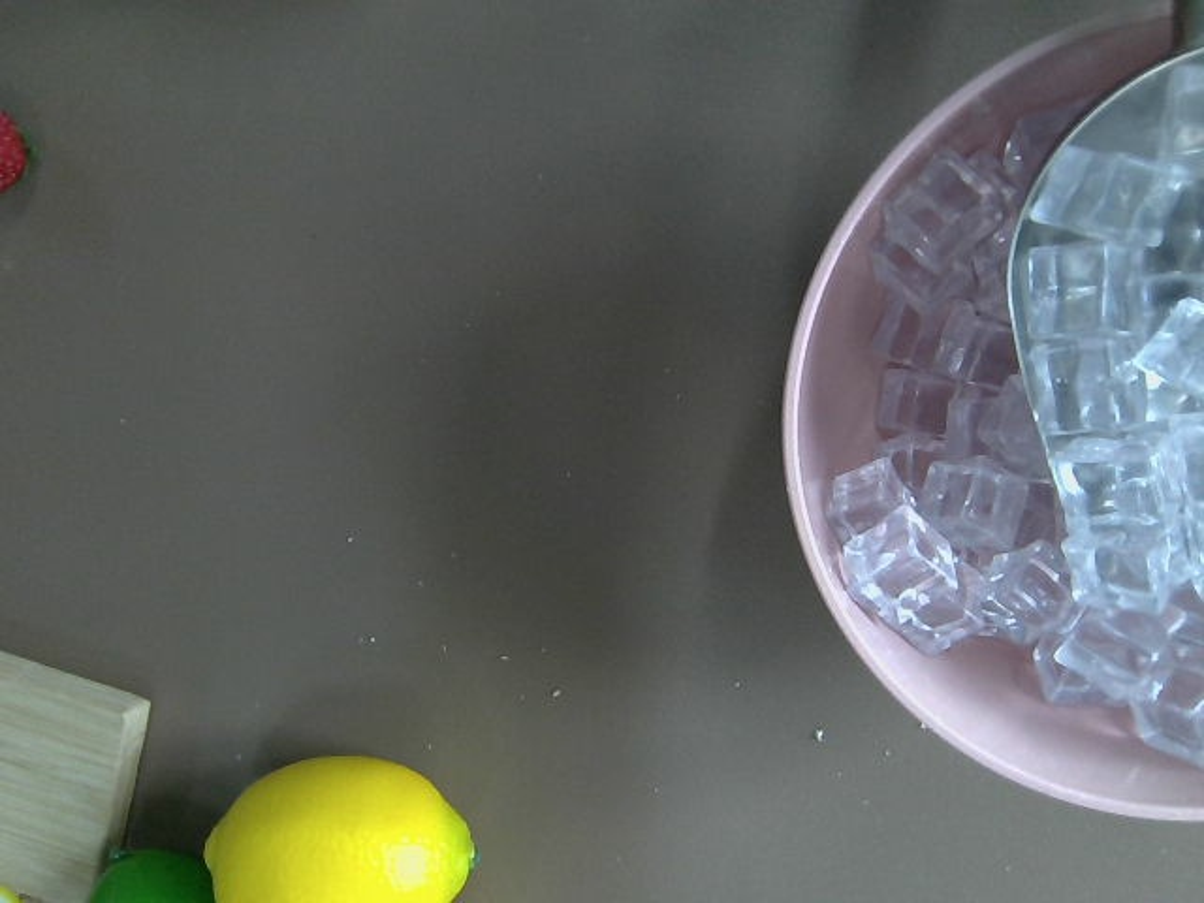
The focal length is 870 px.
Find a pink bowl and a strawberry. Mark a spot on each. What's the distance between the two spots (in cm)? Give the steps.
Pink bowl: at (975, 695), depth ≈ 25.8 cm
Strawberry: at (14, 155), depth ≈ 32.4 cm
Offset across the image ≈ 37.8 cm
Depth offset = 32.4 − 25.8 = 6.6 cm
Distance = √(offset across the image² + depth offset²) = √(37.8² + 6.6²) = 38.4 cm
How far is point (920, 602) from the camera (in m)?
0.26
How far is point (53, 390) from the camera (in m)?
0.34
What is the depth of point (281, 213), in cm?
33.0
